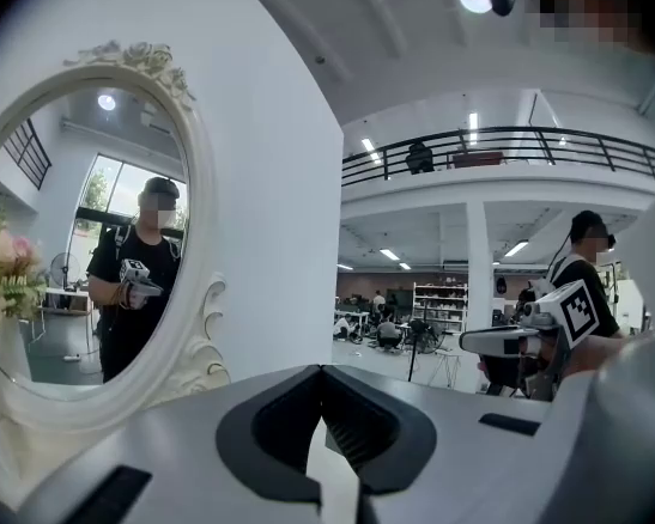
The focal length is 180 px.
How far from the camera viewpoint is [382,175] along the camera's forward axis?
2.717 meters

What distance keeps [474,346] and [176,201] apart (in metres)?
0.520

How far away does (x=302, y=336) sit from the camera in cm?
55.6

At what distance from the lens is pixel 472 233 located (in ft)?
5.942

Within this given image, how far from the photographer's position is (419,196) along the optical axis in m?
2.259

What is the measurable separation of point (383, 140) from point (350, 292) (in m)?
4.349

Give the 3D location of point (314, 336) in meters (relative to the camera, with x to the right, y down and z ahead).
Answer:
(-0.047, 0.270, 0.615)

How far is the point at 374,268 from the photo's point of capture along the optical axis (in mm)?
5031

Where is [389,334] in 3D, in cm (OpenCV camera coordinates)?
(141.3, 162.1, 376.3)

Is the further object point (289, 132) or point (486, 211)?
point (486, 211)

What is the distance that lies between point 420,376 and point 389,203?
2.611 m

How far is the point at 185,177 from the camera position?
0.912 ft

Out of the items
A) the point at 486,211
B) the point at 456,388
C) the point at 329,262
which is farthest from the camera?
the point at 486,211

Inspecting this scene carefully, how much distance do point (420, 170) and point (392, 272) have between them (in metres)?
2.908

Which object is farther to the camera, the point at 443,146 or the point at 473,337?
the point at 443,146

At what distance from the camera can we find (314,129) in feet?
2.157

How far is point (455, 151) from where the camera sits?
218.5cm
